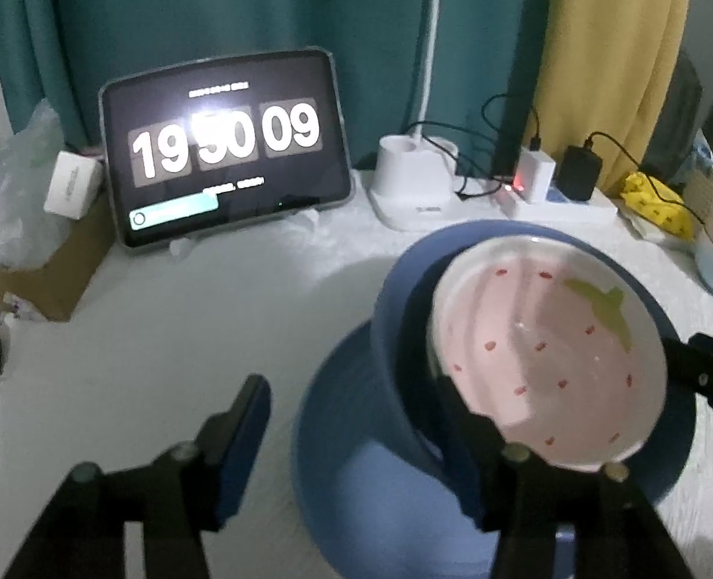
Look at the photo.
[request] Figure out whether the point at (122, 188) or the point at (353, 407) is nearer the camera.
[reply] point at (353, 407)
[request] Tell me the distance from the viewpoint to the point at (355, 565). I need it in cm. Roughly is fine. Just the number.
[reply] 13
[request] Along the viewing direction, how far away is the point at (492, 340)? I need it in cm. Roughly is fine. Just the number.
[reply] 19
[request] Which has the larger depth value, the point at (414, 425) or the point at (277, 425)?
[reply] point at (277, 425)
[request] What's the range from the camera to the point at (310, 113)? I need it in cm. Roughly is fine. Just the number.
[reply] 34
